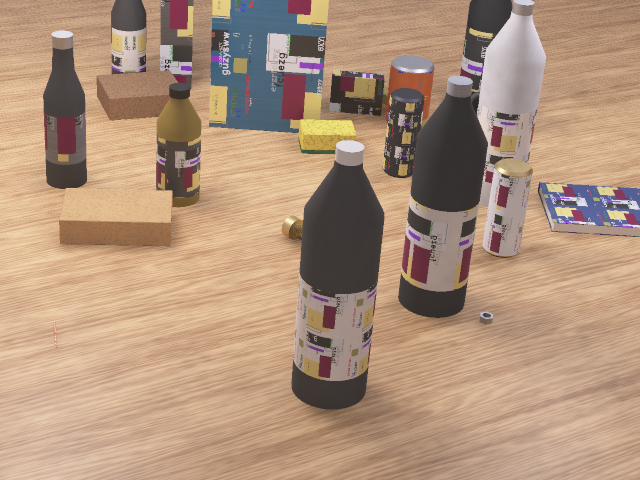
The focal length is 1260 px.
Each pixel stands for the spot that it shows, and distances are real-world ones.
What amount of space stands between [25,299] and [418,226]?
0.506m

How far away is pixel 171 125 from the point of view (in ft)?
5.851

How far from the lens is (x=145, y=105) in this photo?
6.899 feet

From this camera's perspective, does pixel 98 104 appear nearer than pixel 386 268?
No

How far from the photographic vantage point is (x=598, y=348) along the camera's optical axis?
1589mm

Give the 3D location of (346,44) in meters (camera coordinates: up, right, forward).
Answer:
(0.388, 0.053, 2.494)

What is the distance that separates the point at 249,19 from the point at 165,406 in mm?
800

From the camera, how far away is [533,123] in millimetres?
1868

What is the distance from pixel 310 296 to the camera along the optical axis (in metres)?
1.378

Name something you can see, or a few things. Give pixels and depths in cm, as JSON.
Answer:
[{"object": "bottle", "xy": [337, 285], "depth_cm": 135.7}]

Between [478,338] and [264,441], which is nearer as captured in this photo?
[264,441]

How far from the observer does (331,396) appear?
1429mm

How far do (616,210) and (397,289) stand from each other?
42.2cm

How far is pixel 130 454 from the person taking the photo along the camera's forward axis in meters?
1.343

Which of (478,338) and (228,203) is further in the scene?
(228,203)

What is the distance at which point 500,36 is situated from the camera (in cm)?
181.7

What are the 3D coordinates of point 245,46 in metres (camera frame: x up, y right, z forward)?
(0.313, -0.120, 2.030)

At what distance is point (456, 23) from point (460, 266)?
1.168 metres
